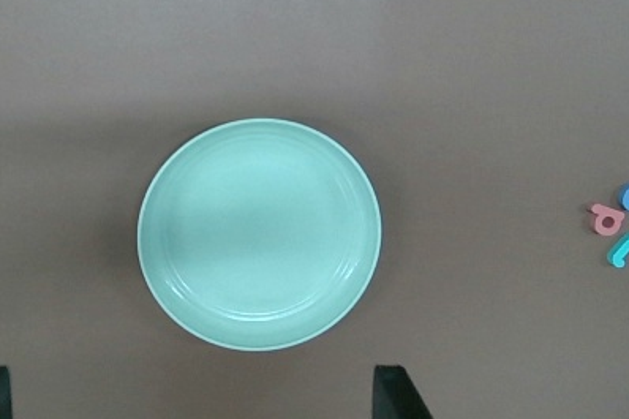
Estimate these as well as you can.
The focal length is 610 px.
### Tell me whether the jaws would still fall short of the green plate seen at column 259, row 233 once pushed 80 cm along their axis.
nope

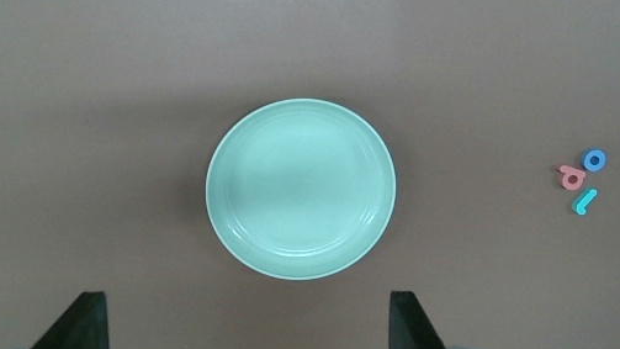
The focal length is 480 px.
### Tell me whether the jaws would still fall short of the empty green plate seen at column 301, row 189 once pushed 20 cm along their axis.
yep

